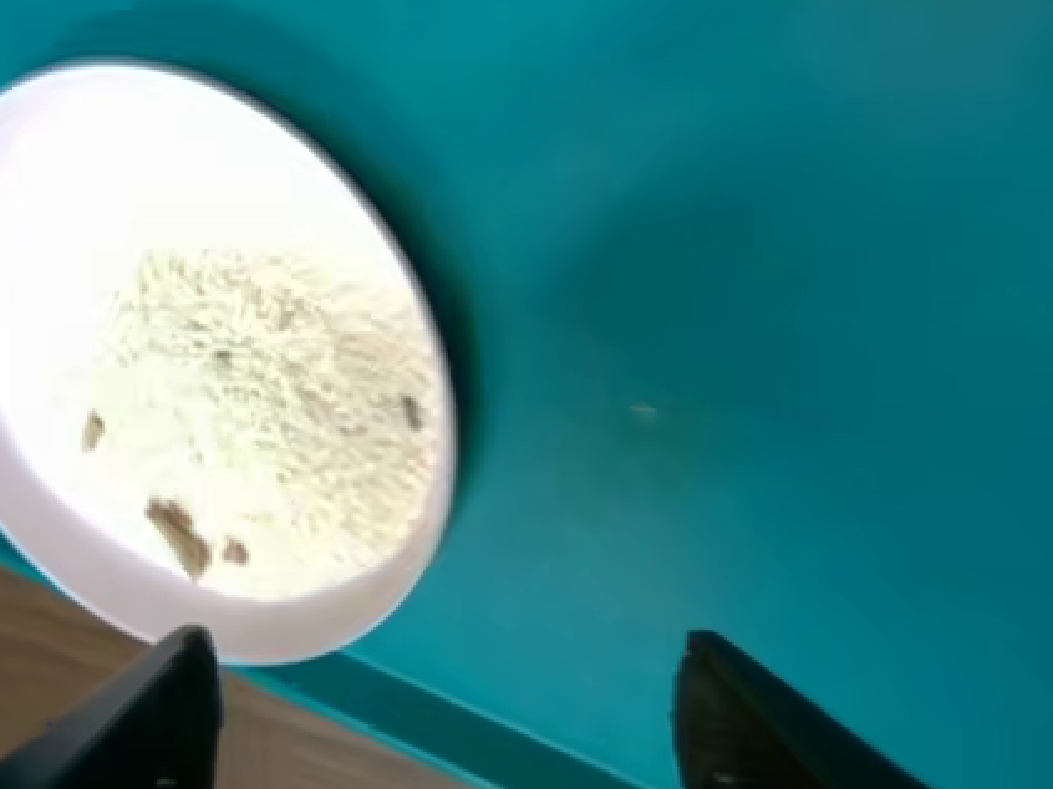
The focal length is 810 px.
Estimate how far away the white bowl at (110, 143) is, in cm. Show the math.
Real size ≈ 18.6 cm
Edges: (1, 92), (361, 633)
Apparent size = sqrt((361 - 1)^2 + (633 - 92)^2) = 650 px
Distance from the camera = focal length * real size / apparent size = 810 * 18.6 / 650 = 23.2 cm
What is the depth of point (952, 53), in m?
0.169
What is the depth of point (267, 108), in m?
0.222
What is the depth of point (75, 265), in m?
0.251
